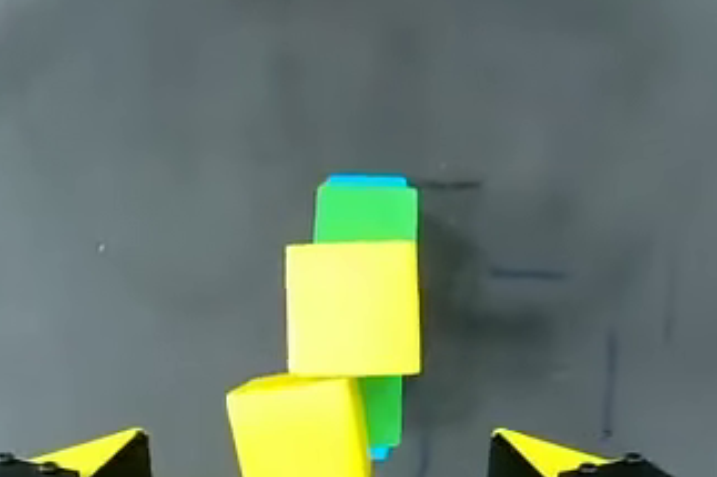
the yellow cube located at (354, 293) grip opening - 3.0 cm
